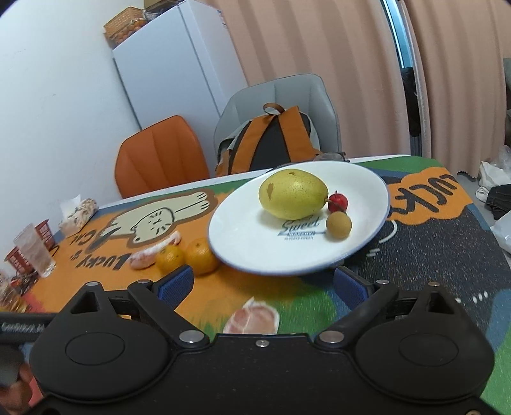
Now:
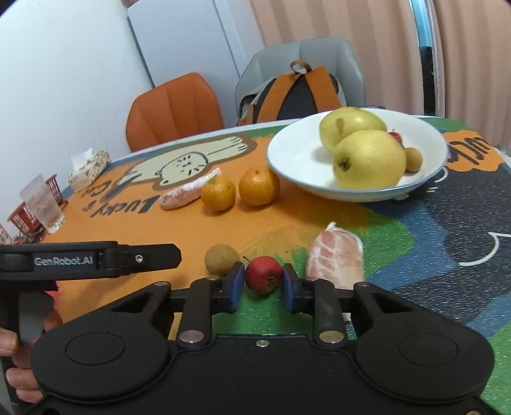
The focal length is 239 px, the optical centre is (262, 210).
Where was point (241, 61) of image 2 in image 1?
[222, 102]
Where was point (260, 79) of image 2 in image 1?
[237, 122]
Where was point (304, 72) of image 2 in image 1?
[277, 113]
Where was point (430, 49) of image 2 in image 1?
[411, 69]
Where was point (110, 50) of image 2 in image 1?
[97, 94]
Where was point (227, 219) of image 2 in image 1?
hidden
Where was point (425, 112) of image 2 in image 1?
[411, 136]
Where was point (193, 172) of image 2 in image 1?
[160, 232]
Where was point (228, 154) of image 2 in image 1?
[192, 212]
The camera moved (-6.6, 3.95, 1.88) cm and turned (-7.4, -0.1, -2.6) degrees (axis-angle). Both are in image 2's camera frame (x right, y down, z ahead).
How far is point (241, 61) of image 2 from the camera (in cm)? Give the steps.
In image 1: (222, 102)
Lens distortion: too large to triangulate
Depth: about 91.1 cm
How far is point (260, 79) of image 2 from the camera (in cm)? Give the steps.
In image 1: (237, 122)
Lens distortion: too large to triangulate
Depth: about 76.1 cm
